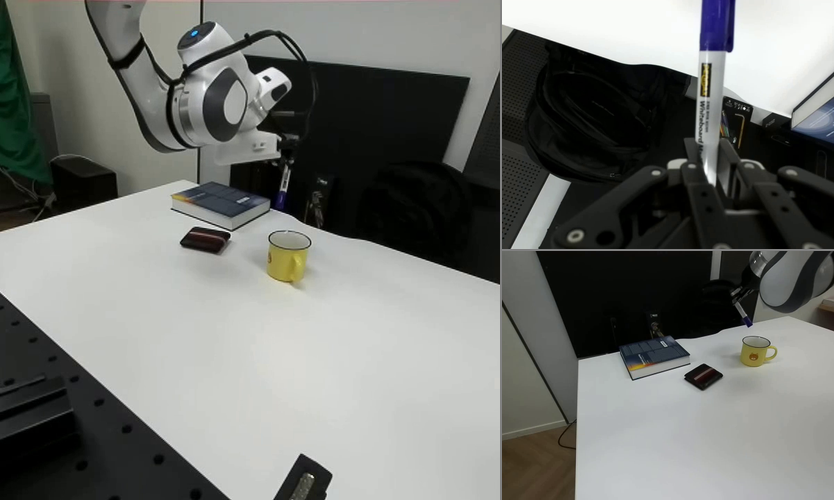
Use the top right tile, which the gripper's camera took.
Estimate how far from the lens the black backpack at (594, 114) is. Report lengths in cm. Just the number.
54.4
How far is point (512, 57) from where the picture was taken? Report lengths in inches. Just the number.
30.3
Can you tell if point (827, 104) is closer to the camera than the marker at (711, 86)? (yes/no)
No.
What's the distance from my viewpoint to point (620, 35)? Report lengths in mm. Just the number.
420
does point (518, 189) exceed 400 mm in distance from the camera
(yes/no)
Yes.
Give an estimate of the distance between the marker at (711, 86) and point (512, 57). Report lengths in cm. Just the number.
82.5
